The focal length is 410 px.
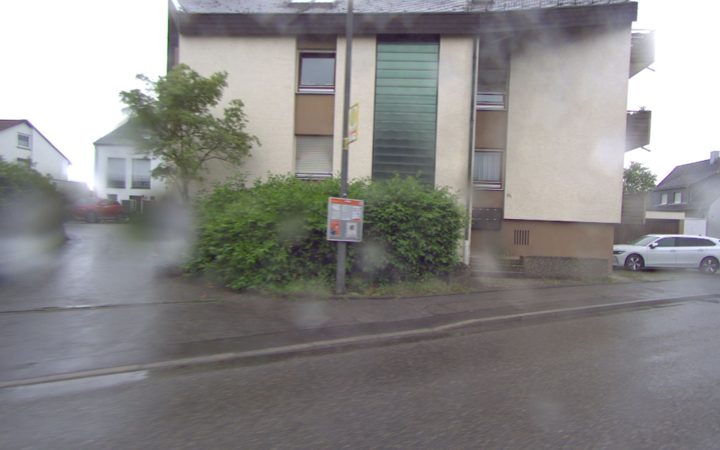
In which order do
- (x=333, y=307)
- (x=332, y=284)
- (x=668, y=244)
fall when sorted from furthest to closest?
(x=668, y=244)
(x=332, y=284)
(x=333, y=307)

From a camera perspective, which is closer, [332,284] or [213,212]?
[332,284]

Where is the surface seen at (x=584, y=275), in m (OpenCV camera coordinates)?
(6.80, 1.48, 12.19)

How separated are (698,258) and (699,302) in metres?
8.27

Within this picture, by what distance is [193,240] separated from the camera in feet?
32.1

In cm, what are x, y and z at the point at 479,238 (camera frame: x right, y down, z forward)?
(424, 45, 1437)

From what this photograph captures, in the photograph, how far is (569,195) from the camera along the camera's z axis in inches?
549

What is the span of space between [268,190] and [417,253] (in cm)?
382

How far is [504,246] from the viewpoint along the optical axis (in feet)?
47.0

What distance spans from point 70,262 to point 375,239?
7.96 metres

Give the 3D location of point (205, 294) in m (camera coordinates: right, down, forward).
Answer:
(-3.26, 1.40, 8.71)

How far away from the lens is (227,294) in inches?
334

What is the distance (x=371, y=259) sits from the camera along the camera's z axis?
9336 mm

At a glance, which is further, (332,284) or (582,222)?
(582,222)

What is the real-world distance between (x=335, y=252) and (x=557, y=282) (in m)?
6.43

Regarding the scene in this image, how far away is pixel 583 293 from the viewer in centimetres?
955

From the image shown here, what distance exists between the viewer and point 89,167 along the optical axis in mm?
33784

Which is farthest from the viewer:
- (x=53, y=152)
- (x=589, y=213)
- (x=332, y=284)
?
(x=53, y=152)

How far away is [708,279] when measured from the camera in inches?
532

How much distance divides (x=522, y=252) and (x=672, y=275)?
5.30 metres

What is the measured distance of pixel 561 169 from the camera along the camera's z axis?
13977 mm

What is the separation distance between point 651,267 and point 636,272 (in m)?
3.96
